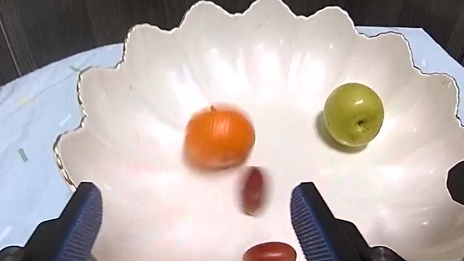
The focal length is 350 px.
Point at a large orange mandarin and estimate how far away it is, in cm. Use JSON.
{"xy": [220, 136], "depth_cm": 21.3}
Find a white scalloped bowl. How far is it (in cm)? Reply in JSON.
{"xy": [176, 235], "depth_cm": 20.5}
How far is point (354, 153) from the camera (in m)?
0.25
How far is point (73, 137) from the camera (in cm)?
19.2
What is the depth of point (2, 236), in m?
0.20
